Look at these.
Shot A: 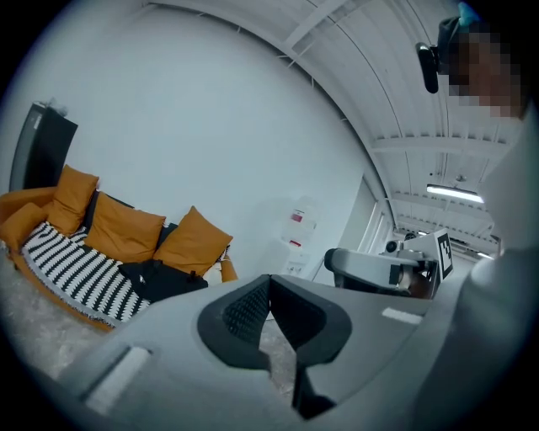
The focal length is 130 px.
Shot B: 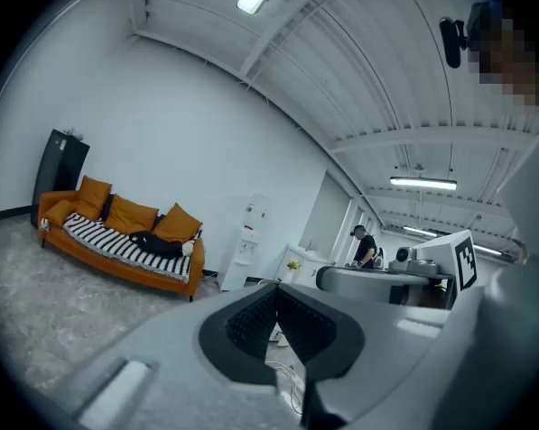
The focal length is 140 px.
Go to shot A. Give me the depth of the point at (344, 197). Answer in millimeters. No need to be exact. 1772 mm
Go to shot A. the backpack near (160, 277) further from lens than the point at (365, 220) no
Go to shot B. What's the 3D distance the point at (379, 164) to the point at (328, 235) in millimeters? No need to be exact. 1996 mm
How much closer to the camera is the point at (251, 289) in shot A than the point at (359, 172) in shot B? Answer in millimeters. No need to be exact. 2702 mm
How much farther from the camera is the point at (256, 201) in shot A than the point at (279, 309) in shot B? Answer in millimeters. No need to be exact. 1039 mm
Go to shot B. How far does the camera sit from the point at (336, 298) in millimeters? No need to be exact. 76 mm
